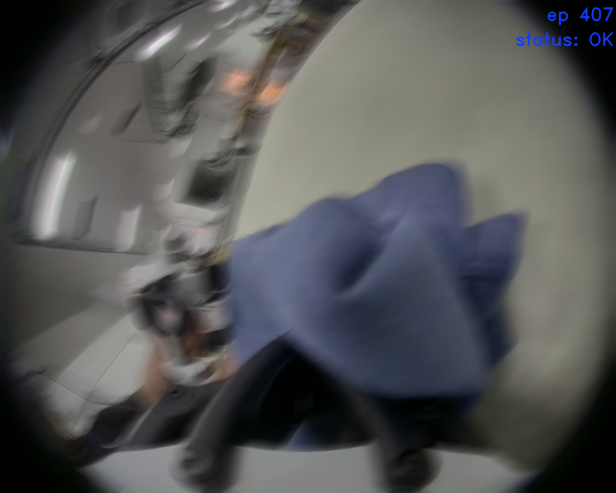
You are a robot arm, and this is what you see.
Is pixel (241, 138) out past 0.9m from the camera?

Yes

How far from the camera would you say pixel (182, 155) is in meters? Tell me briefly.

Approximately 5.6m.

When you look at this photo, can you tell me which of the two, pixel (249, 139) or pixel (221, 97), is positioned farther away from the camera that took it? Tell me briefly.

It's pixel (221, 97).

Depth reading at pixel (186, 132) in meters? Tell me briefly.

It's 5.6m away.

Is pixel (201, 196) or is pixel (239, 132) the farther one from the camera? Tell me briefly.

Pixel (201, 196) is the farther one.

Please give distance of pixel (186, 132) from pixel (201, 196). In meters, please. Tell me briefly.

About 3.0m apart.

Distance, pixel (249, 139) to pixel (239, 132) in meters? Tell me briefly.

Close to 0.2m.

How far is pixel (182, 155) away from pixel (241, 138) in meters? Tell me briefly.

About 5.6m, straight-line.

